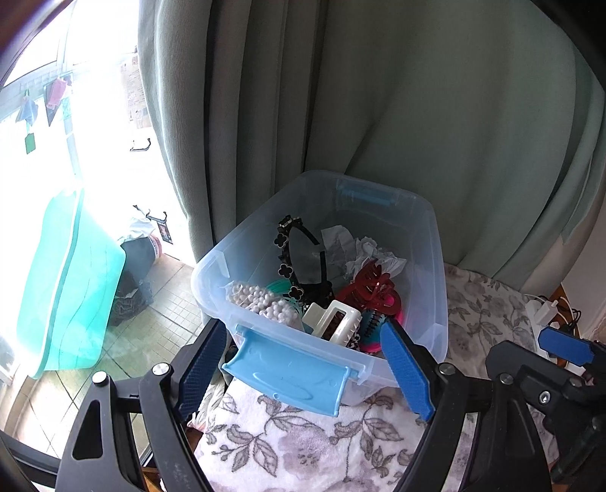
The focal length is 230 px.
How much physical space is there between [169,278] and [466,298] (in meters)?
1.269

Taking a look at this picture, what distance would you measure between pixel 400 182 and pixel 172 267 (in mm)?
1219

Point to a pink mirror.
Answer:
[394, 303]

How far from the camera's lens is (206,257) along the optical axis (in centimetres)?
19.5

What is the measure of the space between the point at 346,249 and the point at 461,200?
24.1 cm

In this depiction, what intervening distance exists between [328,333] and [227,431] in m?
0.174

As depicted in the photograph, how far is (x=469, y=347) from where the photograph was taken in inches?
11.85

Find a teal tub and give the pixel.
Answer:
(64, 284)

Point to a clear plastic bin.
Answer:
(436, 265)

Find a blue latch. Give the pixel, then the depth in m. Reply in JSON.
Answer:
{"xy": [288, 379], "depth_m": 0.146}

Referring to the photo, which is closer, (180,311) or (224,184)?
(224,184)

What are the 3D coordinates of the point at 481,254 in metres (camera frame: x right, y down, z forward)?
(0.370, -0.008, 0.377)

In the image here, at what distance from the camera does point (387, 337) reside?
0.107 meters

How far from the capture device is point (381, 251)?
12.35 inches

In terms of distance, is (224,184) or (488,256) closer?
(224,184)

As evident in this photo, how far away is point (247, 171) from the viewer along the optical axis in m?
0.273

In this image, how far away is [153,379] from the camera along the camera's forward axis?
6.2 centimetres

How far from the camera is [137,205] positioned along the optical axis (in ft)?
3.341

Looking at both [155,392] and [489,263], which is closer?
[155,392]

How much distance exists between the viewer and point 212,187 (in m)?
0.242

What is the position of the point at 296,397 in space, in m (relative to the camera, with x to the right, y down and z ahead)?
(-0.005, 0.093, 0.135)

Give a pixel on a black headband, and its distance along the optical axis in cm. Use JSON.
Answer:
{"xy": [284, 245], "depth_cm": 25.1}
